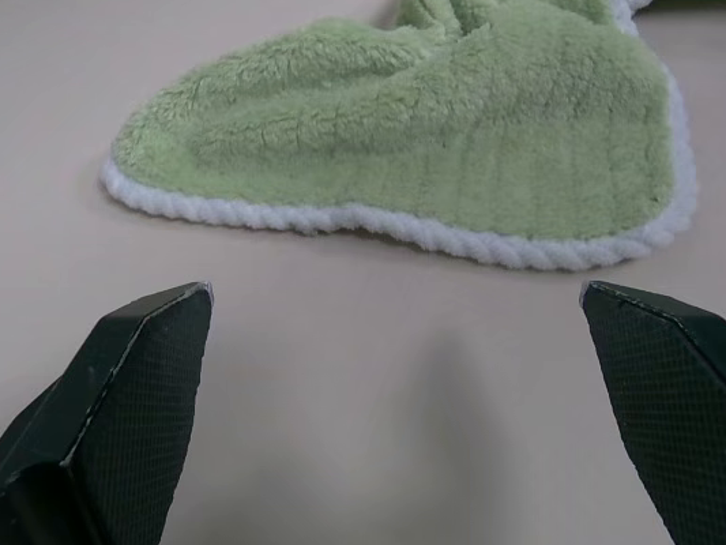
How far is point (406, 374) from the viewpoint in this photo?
0.14 metres

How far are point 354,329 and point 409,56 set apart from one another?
0.335ft

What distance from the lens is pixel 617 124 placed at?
0.18 meters

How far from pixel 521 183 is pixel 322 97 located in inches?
3.02

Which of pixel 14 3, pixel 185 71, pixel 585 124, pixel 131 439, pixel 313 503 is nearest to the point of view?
pixel 131 439

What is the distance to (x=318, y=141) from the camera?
0.626 ft

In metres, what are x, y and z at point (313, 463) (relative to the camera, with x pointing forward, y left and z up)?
(0.127, 0.011, -0.045)

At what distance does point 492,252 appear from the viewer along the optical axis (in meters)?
0.16

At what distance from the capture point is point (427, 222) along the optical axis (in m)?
0.17

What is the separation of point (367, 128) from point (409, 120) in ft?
0.05

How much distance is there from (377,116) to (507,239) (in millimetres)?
61

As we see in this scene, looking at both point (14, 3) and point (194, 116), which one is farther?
point (14, 3)

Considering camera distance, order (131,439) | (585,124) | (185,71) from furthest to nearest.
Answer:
(185,71)
(585,124)
(131,439)

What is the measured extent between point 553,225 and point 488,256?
22mm

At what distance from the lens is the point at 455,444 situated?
0.13 meters

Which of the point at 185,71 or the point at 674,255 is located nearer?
the point at 674,255

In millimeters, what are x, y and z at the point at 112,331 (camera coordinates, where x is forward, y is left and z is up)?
(72, 34, -8)

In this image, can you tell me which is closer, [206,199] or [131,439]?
[131,439]

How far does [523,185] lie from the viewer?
17.3 centimetres

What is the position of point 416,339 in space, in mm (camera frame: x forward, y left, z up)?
(150, -14, -18)

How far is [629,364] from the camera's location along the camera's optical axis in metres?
0.09

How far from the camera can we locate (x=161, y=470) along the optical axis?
0.07m

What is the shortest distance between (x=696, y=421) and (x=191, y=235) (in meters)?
0.16
